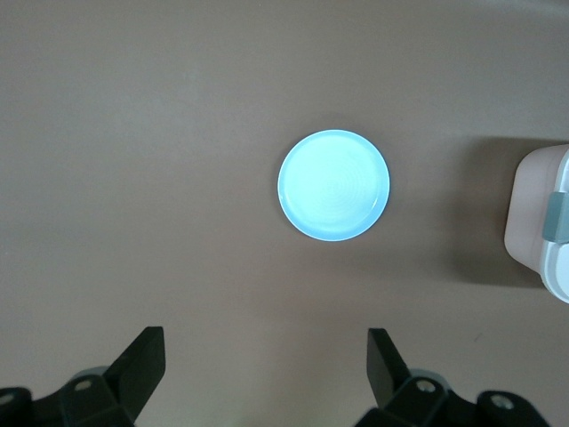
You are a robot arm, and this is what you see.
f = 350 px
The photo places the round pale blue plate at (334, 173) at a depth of 23.1 inches.
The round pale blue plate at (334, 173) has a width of 7.3 inches.
